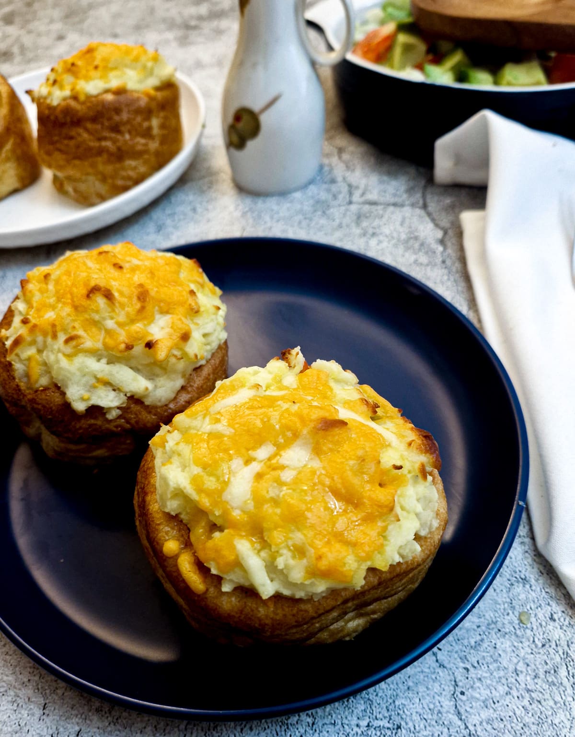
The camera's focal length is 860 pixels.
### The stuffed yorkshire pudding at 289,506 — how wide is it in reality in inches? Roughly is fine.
~3 inches.

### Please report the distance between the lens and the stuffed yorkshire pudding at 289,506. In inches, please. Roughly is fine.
~9 inches.

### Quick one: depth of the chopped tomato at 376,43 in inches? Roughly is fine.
~16 inches.

